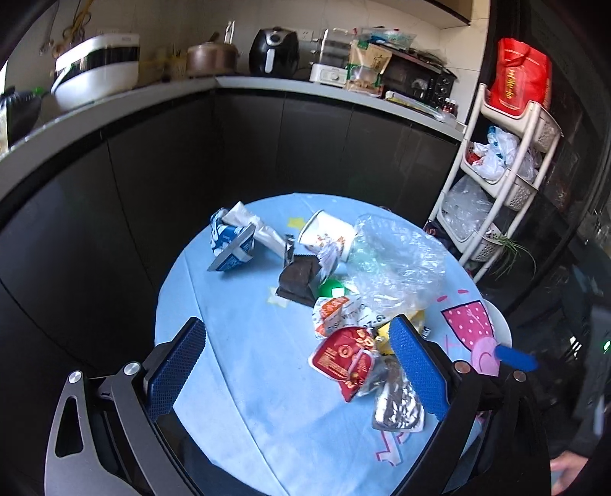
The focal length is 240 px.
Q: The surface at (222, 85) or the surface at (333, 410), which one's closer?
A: the surface at (333, 410)
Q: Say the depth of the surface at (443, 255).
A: 28.8 cm
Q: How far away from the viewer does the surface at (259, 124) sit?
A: 90.8 cm
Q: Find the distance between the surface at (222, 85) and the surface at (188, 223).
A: 61.5 cm
